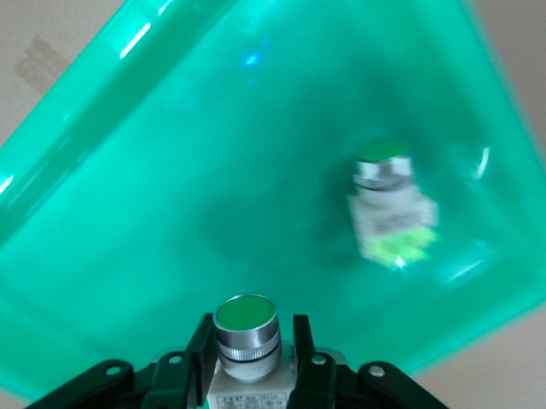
[request] Quick one: depth of the green tray at pixel (128, 196)? Use a full sentence.
[reply] The green tray at pixel (128, 196) appears at a camera distance of 18.7 cm.
[request] Check which of point (202, 300) and the green button at pixel (245, 314) is farther from the camera. Use a full sentence.
[reply] Given point (202, 300) and the green button at pixel (245, 314), the farther one from the lens is point (202, 300).
[request] what is distance of point (130, 259) to the camera
Use a full sentence.
[reply] From the lens, point (130, 259) is about 20.6 cm away.
